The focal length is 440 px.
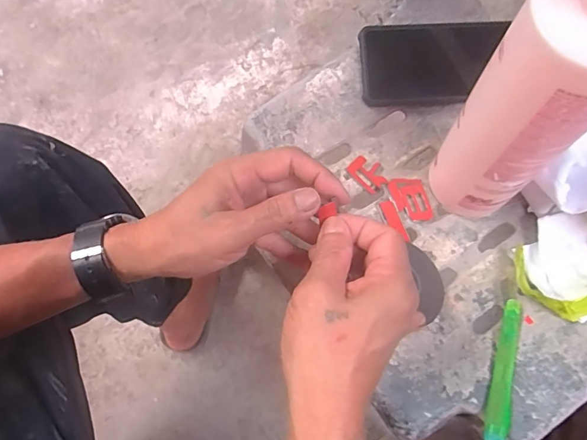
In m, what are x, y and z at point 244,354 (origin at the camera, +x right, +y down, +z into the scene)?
(-0.084, 0.231, 0.750)

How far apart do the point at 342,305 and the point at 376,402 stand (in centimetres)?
15.5

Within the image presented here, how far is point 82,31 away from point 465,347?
101.7 centimetres

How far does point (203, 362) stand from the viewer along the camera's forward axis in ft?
2.42

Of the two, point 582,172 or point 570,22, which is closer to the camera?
point 570,22

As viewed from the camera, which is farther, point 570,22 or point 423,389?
point 423,389

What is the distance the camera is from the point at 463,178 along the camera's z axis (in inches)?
15.10

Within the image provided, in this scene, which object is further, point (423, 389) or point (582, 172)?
point (582, 172)

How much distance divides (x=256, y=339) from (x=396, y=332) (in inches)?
21.74

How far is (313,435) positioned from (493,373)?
0.655 feet

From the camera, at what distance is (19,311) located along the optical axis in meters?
0.30

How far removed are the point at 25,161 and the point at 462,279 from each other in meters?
0.38

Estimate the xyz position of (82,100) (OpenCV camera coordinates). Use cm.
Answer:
(-44.7, -25.4, 93.0)

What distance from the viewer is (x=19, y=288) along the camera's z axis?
29.4 centimetres

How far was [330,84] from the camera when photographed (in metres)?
0.45

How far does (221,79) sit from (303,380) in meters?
0.81

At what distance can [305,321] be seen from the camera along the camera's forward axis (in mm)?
241

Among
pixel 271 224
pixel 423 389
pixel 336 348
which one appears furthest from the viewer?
pixel 423 389

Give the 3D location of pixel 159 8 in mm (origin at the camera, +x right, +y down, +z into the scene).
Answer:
(-308, -487, 1017)

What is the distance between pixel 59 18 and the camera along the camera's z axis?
996 millimetres

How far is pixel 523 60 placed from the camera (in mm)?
268

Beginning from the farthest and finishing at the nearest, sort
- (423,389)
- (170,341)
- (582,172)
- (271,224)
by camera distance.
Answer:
(170,341) > (582,172) > (423,389) > (271,224)

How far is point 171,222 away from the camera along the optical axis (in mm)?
283
